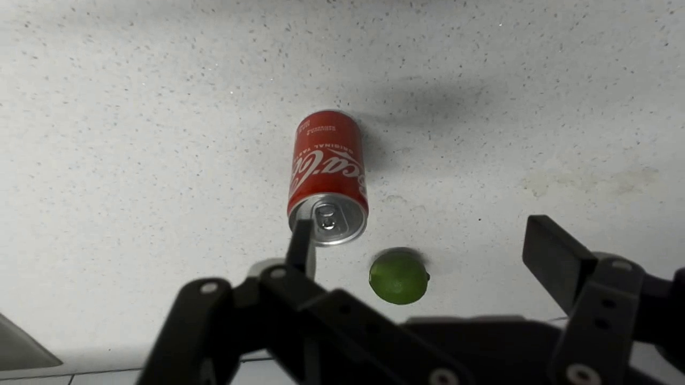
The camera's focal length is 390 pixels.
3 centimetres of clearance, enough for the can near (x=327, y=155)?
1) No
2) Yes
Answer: 1) No
